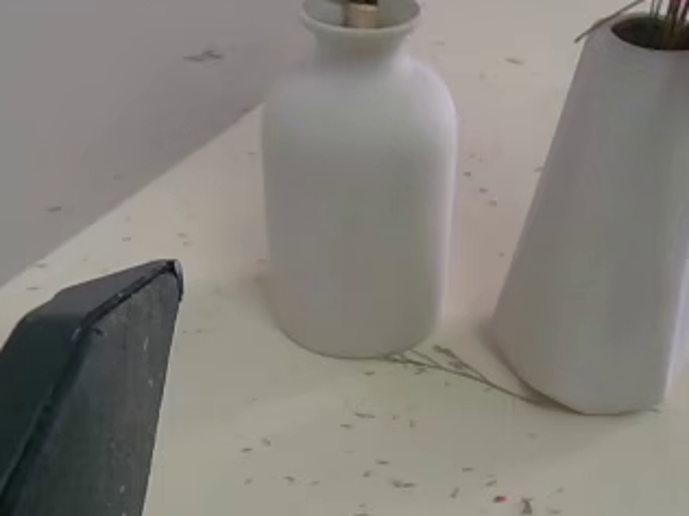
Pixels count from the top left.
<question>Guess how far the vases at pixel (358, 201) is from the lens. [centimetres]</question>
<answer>31.6 cm</answer>
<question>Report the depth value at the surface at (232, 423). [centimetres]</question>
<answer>33.4 cm</answer>
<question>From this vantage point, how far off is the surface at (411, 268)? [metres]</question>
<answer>0.344 m</answer>
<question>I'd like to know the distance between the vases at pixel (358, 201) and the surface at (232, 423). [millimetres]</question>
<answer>99 mm</answer>
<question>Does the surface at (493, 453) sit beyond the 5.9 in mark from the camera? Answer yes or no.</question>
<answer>yes</answer>
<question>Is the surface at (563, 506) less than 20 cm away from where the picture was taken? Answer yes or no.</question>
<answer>no</answer>
